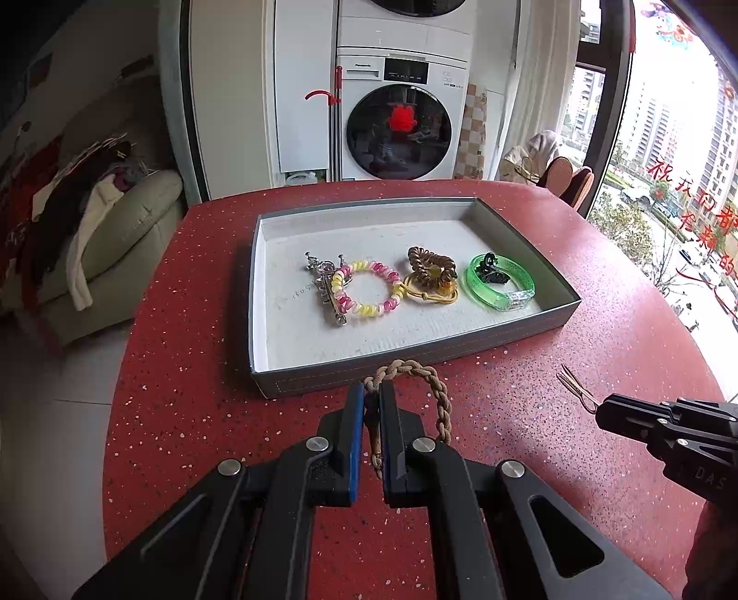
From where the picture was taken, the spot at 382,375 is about 13.1 cm away.
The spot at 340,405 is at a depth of 18.6 cm.
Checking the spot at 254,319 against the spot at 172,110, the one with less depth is the spot at 254,319.
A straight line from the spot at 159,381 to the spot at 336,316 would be 16.5 cm long.
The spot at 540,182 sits 85.5 cm from the camera.
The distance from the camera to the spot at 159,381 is 18.6 cm.
